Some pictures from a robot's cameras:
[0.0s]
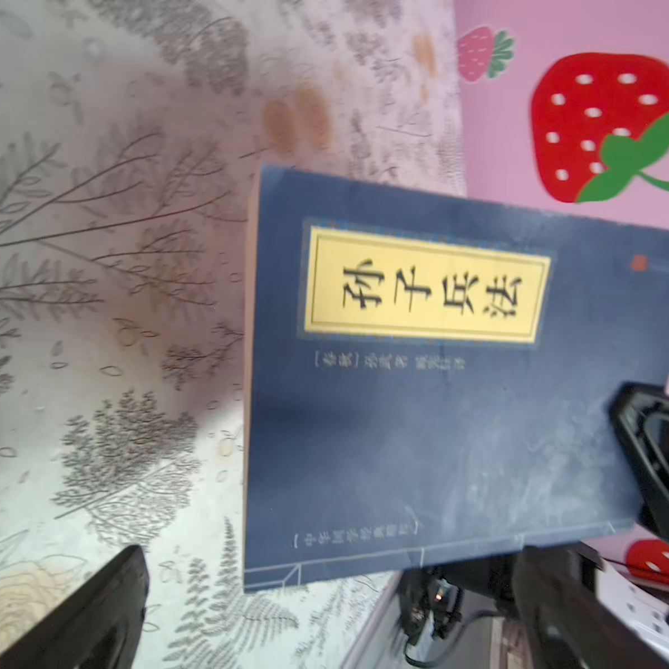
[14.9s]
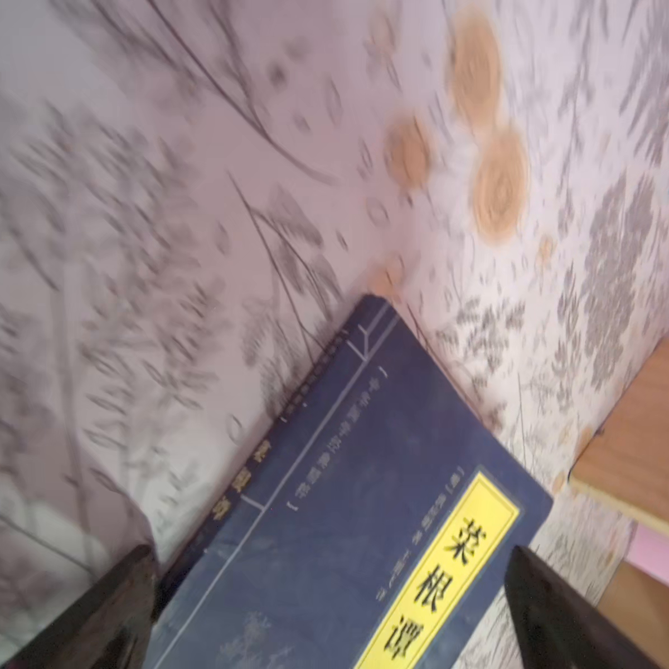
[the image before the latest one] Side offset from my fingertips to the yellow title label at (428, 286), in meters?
0.033 metres right
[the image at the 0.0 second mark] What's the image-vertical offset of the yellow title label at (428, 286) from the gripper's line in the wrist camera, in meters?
0.050 metres up
